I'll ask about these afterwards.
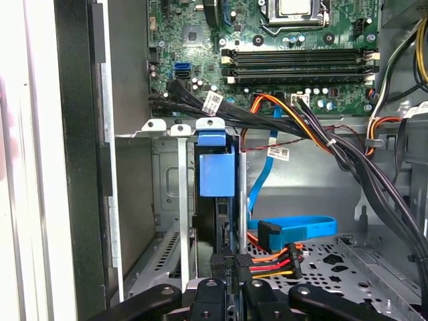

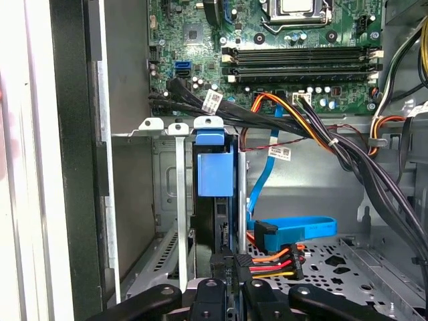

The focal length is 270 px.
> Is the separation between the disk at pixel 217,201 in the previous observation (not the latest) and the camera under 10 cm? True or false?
false
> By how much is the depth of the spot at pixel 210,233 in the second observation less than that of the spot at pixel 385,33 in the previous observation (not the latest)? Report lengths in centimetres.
11.8 cm
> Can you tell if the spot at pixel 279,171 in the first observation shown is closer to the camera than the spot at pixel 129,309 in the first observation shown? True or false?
false
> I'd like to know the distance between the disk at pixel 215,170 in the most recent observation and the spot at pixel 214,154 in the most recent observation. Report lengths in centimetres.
approx. 1.0 cm
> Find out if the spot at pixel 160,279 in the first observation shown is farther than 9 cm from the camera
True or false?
true
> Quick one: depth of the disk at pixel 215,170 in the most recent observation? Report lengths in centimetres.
approx. 15.9 cm
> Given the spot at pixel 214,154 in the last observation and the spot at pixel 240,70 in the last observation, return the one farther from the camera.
the spot at pixel 240,70 in the last observation
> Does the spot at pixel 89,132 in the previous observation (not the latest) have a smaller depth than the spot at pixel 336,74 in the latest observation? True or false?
true
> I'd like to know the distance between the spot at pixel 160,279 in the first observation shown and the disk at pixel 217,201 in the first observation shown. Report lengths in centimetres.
approx. 8.8 cm
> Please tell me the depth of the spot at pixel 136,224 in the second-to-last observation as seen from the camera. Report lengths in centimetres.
approx. 25.4 cm
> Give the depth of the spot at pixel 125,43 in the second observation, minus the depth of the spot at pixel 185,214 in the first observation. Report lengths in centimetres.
6.1 cm
